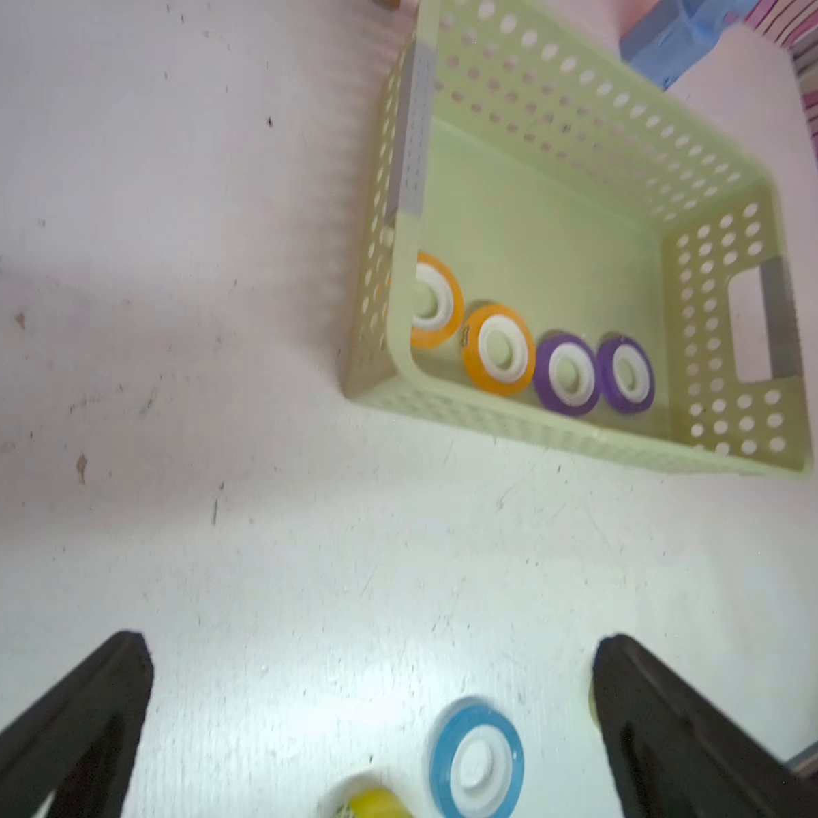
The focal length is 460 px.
1. Is it an upward or downward move in the gripper's image to point at the blue tape roll at pixel x=471, y=717?
down
2. Which sits nearest the claw tips: the yellow tape roll at pixel x=493, y=328 or the pale yellow-green storage box at pixel x=594, y=211?
yellow tape roll
3. How far in front of the tool tip does the blue tape roll at pixel x=471, y=717 sit along the approach axis, ignoring sideways offset? Use mm.
82
4. Would you say the blue tape roll at pixel x=471, y=717 is left or right of the gripper?
right
